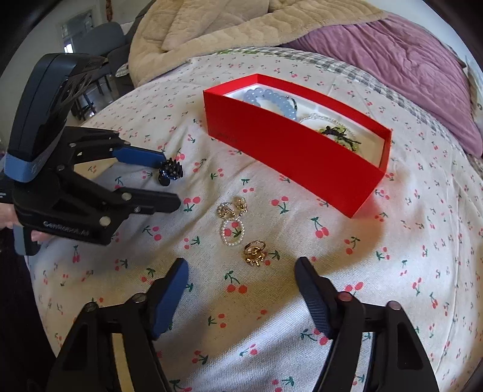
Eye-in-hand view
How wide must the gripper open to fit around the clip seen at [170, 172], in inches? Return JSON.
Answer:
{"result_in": 1.0}
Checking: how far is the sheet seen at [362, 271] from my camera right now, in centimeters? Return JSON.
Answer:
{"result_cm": 10.2}
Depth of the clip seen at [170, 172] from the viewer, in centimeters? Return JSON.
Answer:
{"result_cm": 16.1}
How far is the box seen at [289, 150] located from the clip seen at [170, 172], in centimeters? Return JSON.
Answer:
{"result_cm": 10.7}
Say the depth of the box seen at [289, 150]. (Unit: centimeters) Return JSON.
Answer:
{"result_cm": 14.1}
